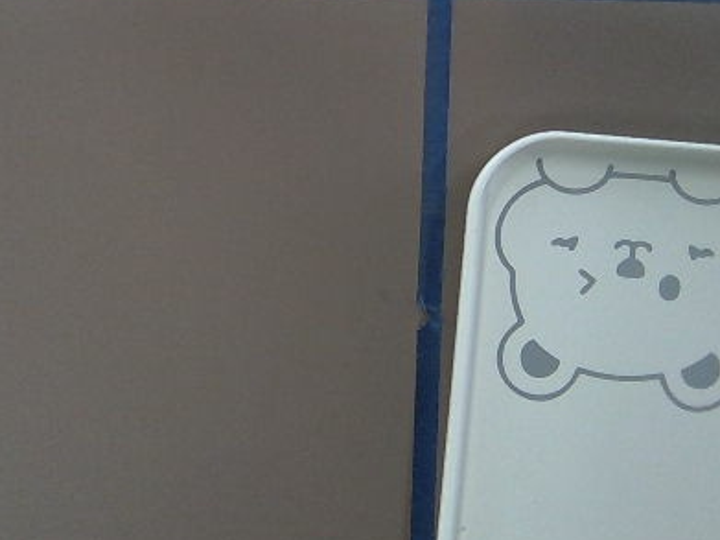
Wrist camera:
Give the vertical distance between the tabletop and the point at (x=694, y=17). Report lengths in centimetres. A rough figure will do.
It's 0cm up.
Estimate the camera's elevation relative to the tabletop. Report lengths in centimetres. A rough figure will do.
It's 35cm up.
